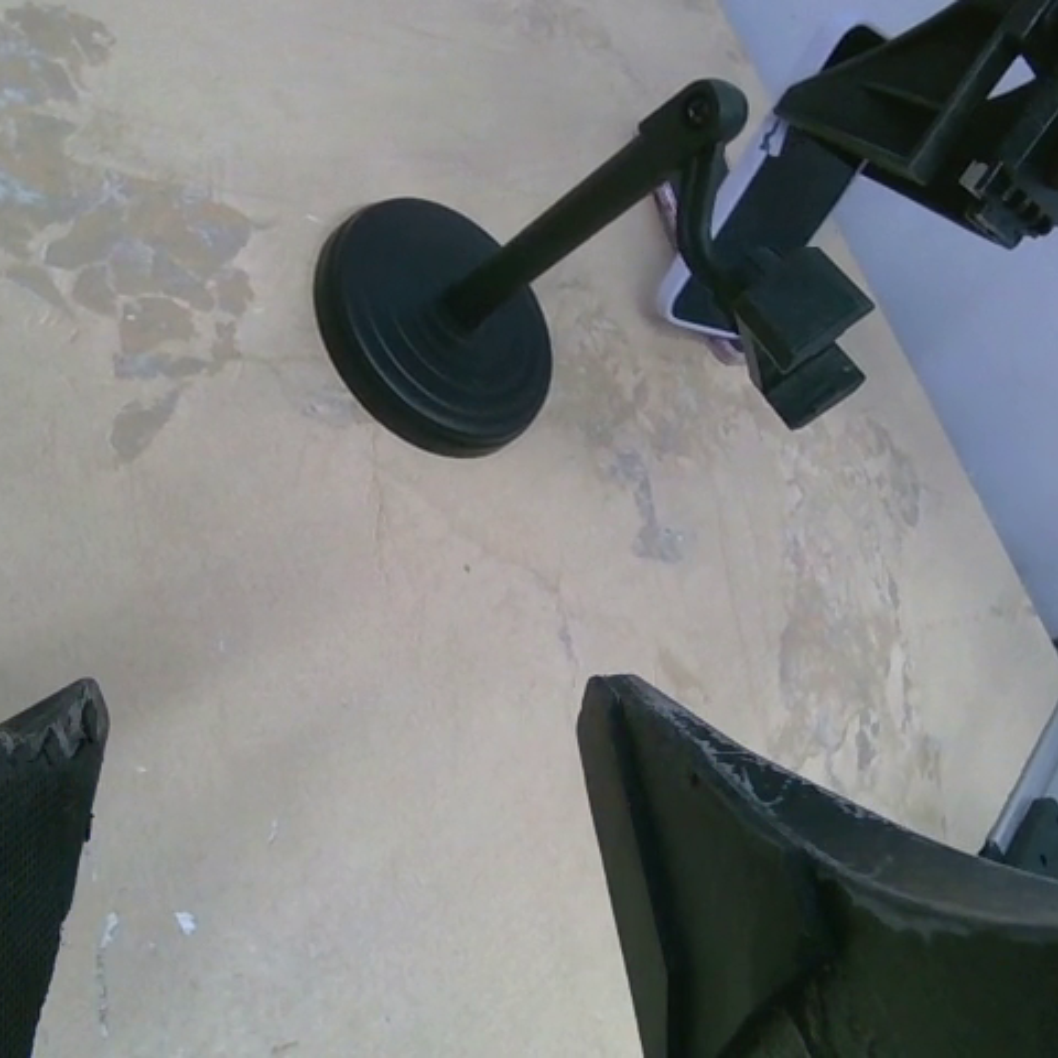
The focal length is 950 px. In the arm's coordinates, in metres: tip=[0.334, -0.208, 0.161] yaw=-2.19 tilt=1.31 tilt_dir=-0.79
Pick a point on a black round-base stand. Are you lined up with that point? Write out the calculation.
Black round-base stand: at (452, 380)
Going straight down, the gripper lands at: (84, 815)
Gap right in the image ≈ 0.112 m
Gap up in the image ≈ 0.173 m
Image right, in the arm's axes = (cos(yaw), sin(yaw)) = (cos(-2.19), sin(-2.19)) = (-0.580, -0.814)
Image up, in the arm's axes = (-sin(yaw), cos(yaw)) = (0.814, -0.580)
Move = gap right × image right + gap up × image up = 0.112 × (-0.580, -0.814) + 0.173 × (0.814, -0.580) = (0.076, -0.192) m
Goal = tip + move = (0.334, -0.208) + (0.076, -0.192) = (0.410, -0.400) m
Distance to move = √(0.076² + (-0.192)²) = 0.206 m
Lined up (within 0.02 m)? 0.206 ≥ 0.02, so no
